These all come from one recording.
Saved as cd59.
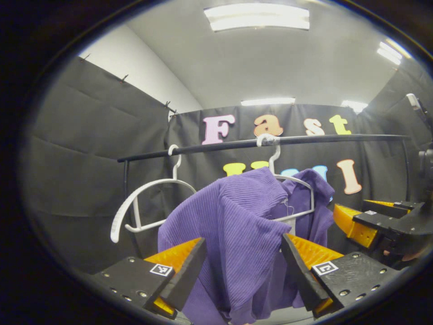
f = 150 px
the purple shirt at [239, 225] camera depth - 16.1 cm
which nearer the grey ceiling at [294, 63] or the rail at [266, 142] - the rail
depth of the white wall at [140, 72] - 106.3 cm
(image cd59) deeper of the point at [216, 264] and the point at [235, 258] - the point at [216, 264]
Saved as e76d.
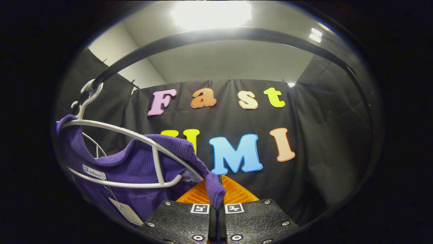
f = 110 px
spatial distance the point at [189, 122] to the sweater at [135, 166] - 78.5 cm
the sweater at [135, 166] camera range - 10.9 cm
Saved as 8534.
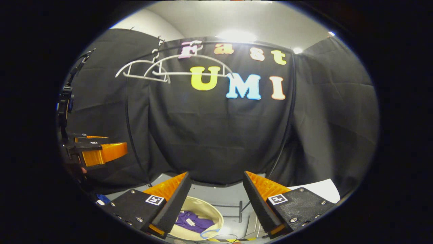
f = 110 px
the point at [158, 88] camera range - 100.7 cm
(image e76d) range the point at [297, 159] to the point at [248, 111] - 62.8 cm
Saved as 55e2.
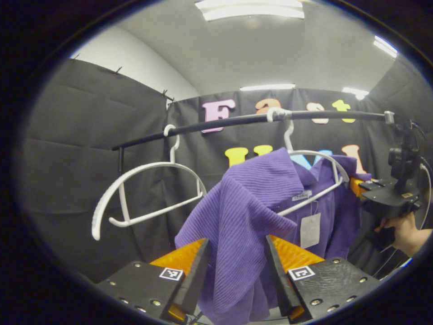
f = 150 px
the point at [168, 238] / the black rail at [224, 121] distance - 98.3 cm
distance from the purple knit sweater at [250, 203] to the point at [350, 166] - 29.8 cm
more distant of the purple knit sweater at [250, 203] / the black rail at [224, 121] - the black rail
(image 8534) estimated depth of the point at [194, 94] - 102.1 cm
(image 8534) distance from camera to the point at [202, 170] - 107.9 cm
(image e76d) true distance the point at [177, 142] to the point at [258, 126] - 79.3 cm
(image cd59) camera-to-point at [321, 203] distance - 25.4 cm
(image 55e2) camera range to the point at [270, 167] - 16.7 cm
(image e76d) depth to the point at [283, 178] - 59.4 cm
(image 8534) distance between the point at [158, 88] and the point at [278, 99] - 131.8 cm
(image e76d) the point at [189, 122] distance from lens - 88.1 cm
